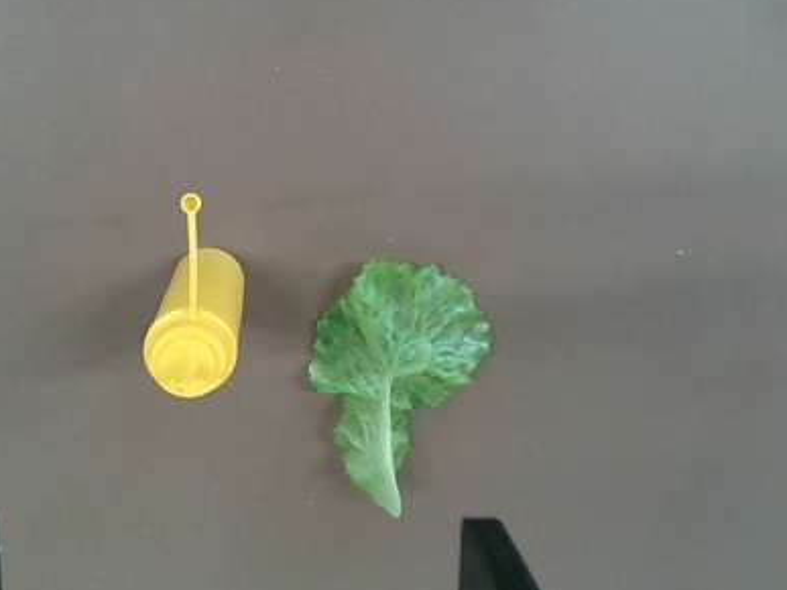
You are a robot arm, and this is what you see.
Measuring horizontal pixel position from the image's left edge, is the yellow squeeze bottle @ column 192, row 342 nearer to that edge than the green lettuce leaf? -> yes
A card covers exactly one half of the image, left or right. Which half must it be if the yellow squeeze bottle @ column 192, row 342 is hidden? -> left
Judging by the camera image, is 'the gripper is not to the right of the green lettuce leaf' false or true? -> true
